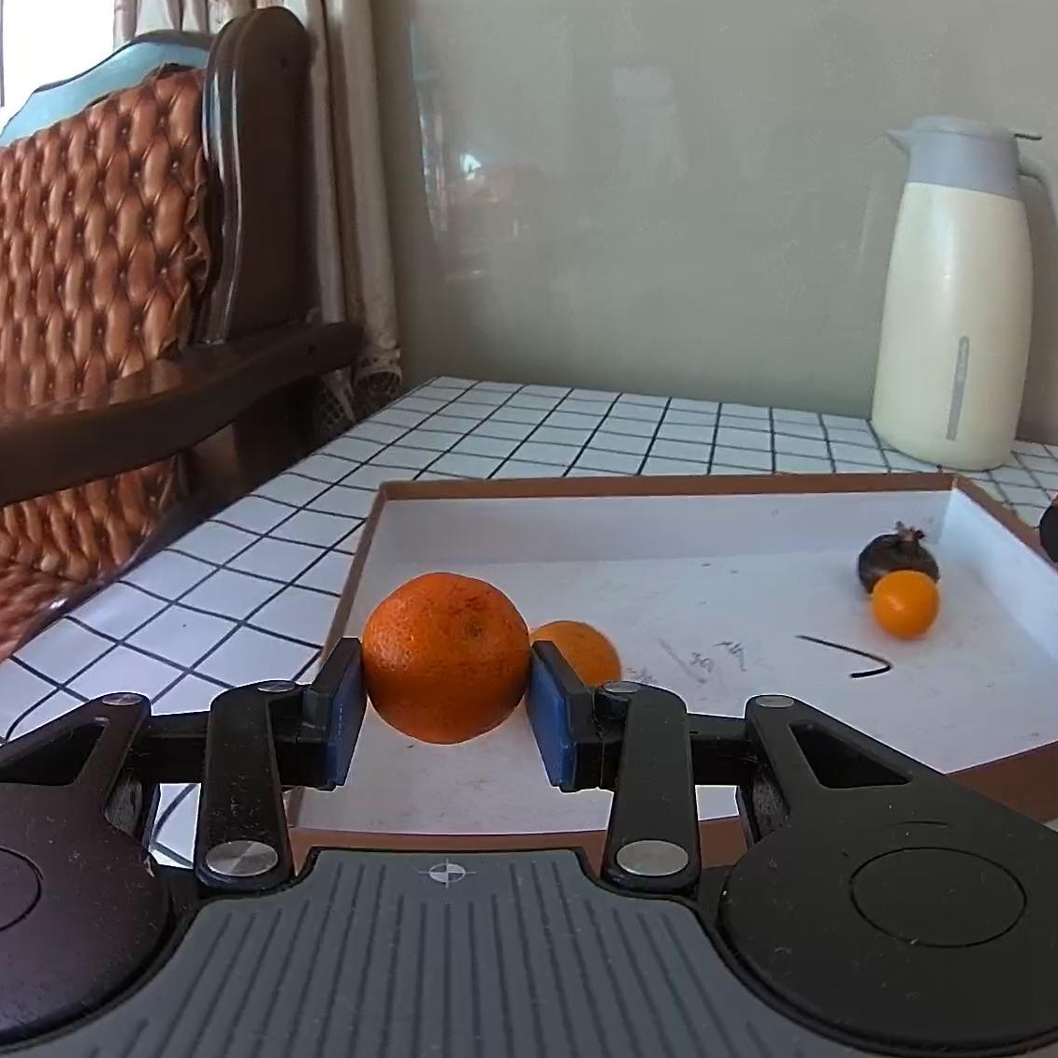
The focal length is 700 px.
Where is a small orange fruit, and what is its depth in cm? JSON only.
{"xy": [445, 650], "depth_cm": 13.7}
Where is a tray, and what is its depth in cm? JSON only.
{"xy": [669, 591], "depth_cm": 33.2}
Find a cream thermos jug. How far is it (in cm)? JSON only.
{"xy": [954, 338], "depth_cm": 42.0}
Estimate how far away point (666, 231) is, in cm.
62.6
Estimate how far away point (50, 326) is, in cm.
67.2
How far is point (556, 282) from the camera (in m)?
0.69
